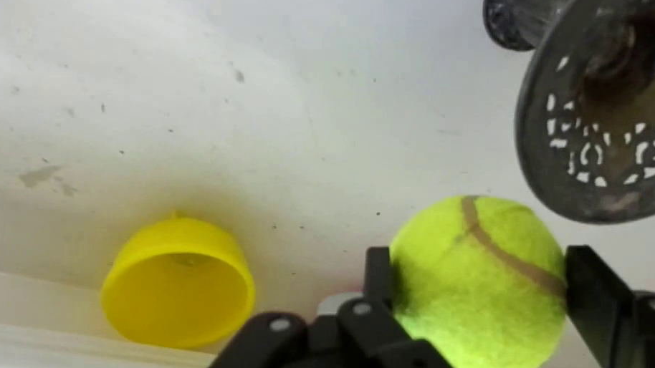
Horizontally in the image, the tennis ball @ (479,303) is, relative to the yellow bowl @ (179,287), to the right.
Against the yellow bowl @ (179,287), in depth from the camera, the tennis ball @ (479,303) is closer.
